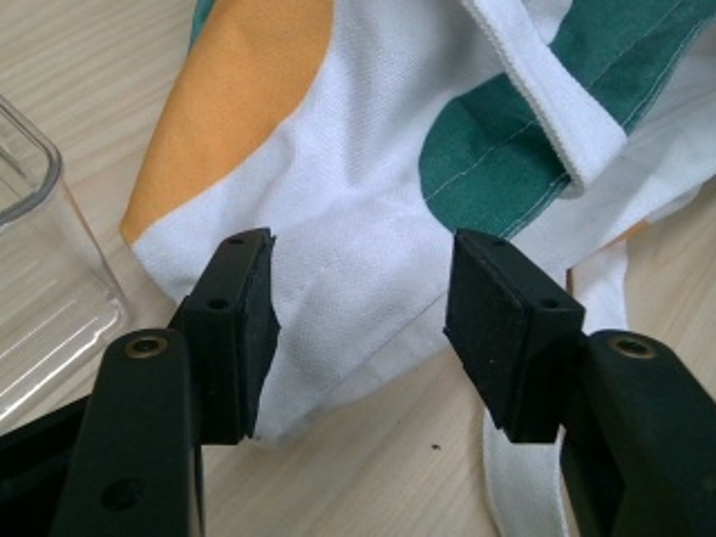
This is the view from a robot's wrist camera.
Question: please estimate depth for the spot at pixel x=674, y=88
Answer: ~21.4 cm

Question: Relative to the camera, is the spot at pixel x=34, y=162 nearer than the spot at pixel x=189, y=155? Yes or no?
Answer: No

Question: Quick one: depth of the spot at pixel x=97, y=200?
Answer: ~17.6 cm

